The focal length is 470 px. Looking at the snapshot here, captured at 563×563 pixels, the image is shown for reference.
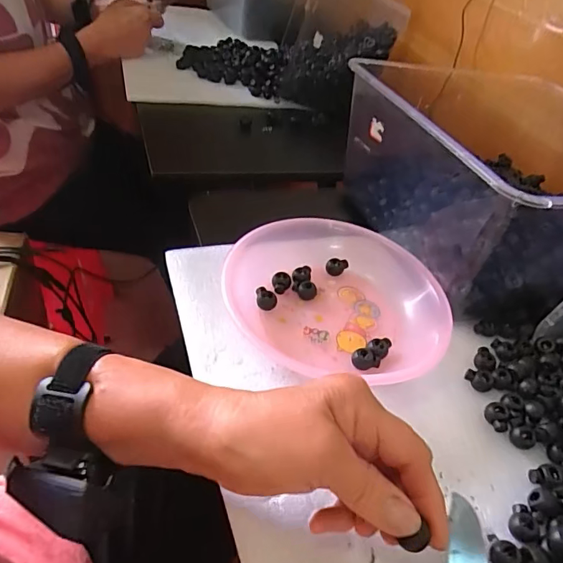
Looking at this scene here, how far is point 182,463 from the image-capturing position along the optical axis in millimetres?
265

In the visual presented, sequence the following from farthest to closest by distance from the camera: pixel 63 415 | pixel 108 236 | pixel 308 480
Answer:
pixel 108 236 > pixel 63 415 > pixel 308 480

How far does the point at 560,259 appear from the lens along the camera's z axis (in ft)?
1.473

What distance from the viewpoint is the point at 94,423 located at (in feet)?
0.880

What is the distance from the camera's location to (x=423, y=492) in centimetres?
24.3

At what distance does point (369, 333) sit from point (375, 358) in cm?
3.8

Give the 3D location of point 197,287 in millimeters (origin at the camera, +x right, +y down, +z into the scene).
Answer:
(-76, 5, 422)

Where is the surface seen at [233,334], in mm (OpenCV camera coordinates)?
(-40, 43, 383)

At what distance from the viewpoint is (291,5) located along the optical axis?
100.7 cm

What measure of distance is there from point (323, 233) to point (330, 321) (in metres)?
0.100

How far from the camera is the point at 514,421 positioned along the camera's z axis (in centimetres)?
35.1

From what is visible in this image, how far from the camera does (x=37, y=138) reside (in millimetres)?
783

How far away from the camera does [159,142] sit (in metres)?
0.712

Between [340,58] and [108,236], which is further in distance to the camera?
[108,236]

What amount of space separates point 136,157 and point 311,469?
2.625 feet

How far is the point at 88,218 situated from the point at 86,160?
0.383 ft

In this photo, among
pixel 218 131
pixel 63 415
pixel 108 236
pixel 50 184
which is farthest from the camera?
pixel 108 236

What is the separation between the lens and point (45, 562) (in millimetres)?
388

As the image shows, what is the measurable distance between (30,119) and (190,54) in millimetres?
294

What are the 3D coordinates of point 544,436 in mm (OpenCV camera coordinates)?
(197, 116, 351)

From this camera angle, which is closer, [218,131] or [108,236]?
[218,131]

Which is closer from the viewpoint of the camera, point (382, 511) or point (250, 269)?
point (382, 511)

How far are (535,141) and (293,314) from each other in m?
0.460
